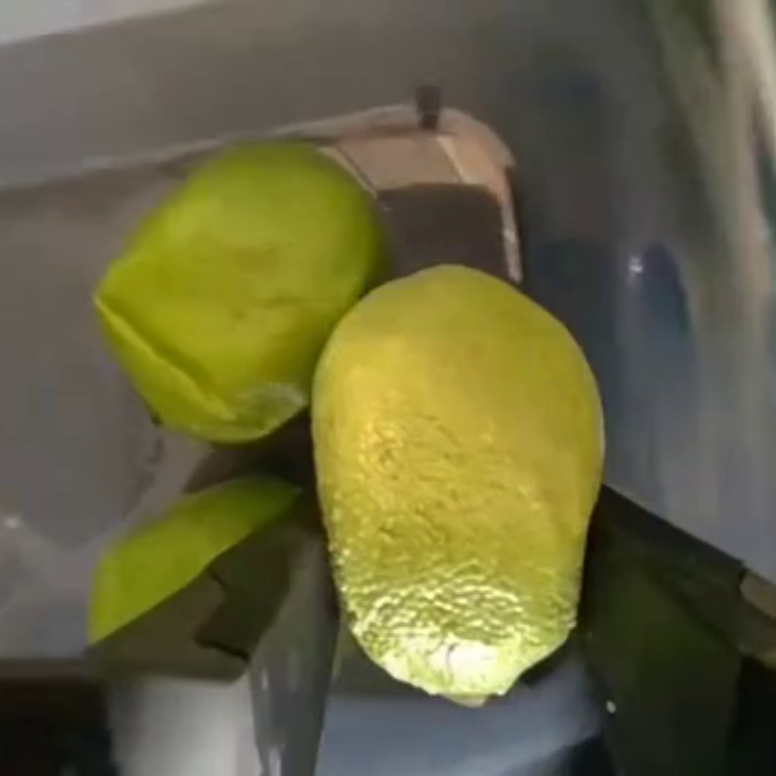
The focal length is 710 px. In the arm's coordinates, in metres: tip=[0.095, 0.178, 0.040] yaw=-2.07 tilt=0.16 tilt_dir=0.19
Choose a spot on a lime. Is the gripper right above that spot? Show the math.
Lime: pixel (459, 476)
Spot straight below the gripper: (460, 509)
Error right in the picture ≈ 0.000 m
Error up in the picture ≈ 0.014 m
Picture right, in the arm's axes = (cos(yaw), sin(yaw)) = (cos(-2.07), sin(-2.07)) = (-0.479, -0.878)
Picture up, in the arm's axes = (-sin(yaw), cos(yaw)) = (0.878, -0.479)
Move = error right * picture right + error up * picture up = 0.000 * (-0.479, -0.878) + 0.014 * (0.878, -0.479) = (0.012, -0.007) m
New position = tip + move = (0.095, 0.178) + (0.012, -0.007) = (0.107, 0.171) m
Length of the move = sqrt(0.012^2 + (-0.007)^2) = 0.014 m
Lined up (within 0.02 m)? 0.014 < 0.02, so yes
